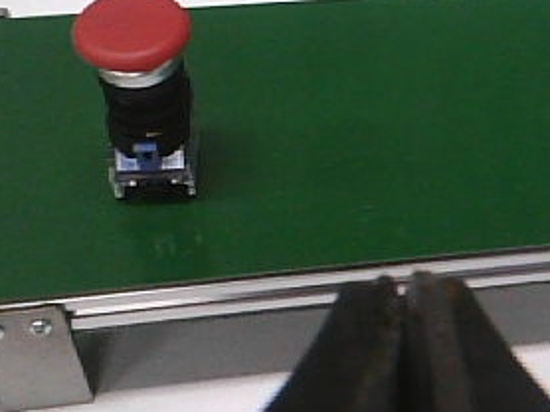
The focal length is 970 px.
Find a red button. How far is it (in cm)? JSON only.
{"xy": [129, 32], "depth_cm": 31.0}
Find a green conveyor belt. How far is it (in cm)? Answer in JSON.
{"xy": [432, 125], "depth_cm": 39.8}
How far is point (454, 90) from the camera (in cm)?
41.3
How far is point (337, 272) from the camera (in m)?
0.350
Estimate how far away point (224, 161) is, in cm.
37.8
